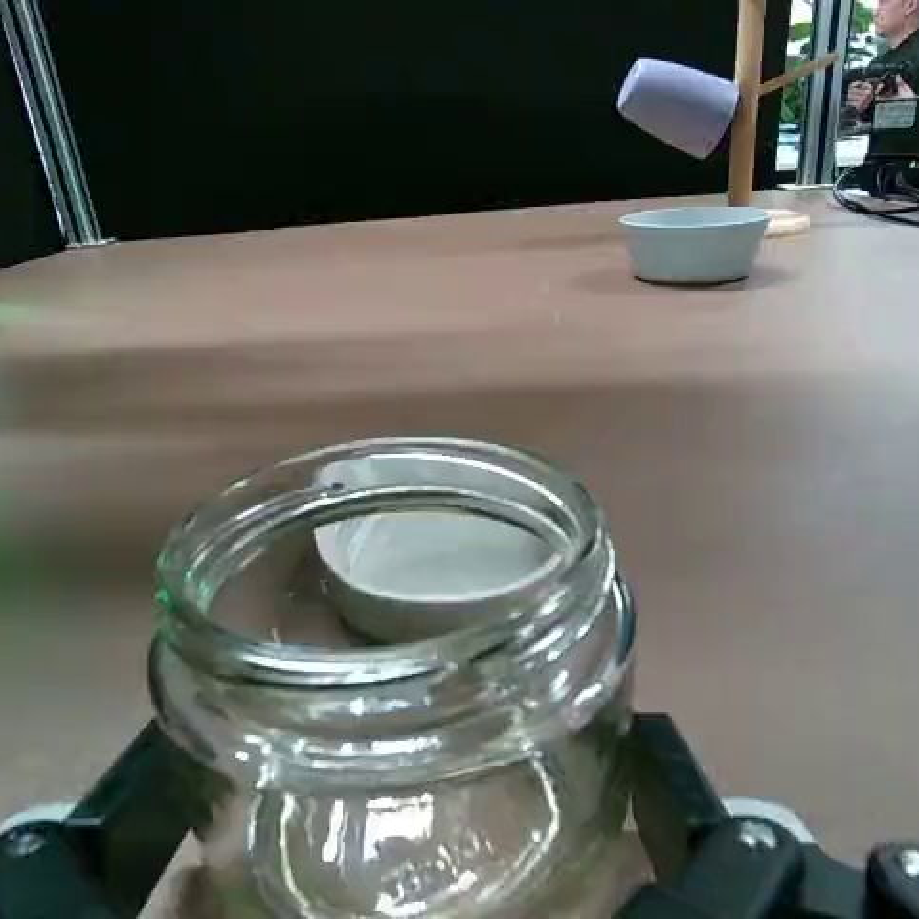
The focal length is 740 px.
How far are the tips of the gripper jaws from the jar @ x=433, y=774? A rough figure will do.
4 centimeters
